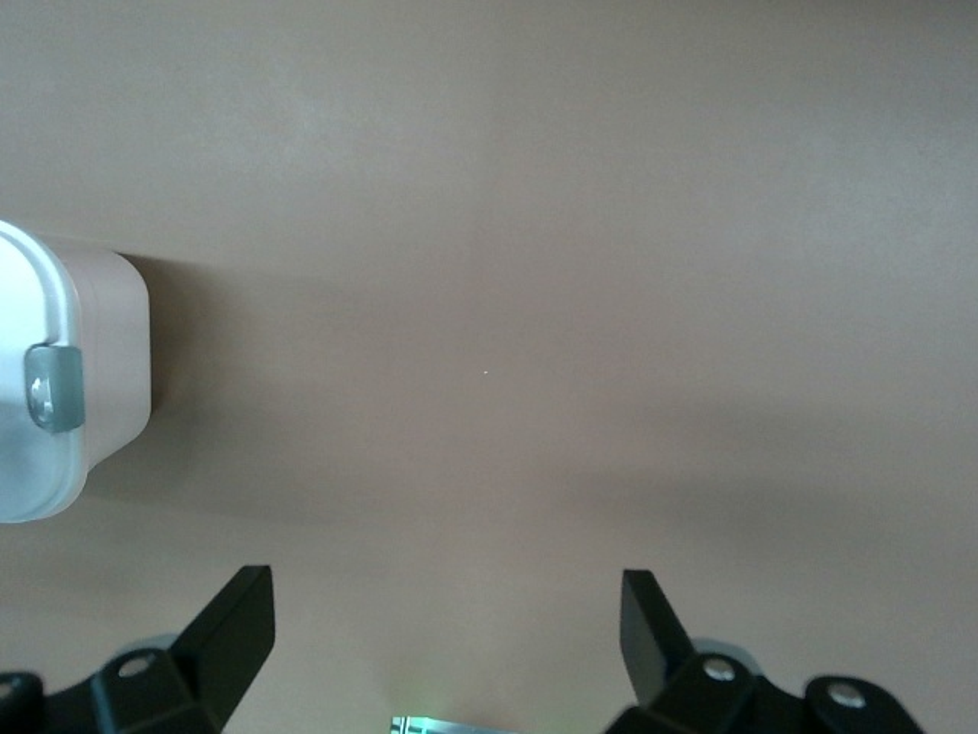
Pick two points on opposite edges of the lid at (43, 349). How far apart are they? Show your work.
Physical size ≈ 20.7 cm
Opposite edges: (43, 245), (43, 516)
Size in pixels = 516 − 245 = 271 px
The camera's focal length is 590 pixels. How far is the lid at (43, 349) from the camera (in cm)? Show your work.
Depth = focal length × physical size ÷ size in pixels = 590 × 20.7 ÷ 271 = 45.1 cm
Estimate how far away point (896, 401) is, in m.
0.57
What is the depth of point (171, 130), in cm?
54.4
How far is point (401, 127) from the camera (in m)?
0.53
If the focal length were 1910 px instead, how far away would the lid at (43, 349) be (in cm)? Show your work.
Depth = focal length × physical size ÷ size in pixels = 1910 × 20.7 ÷ 271 = 145.9 cm
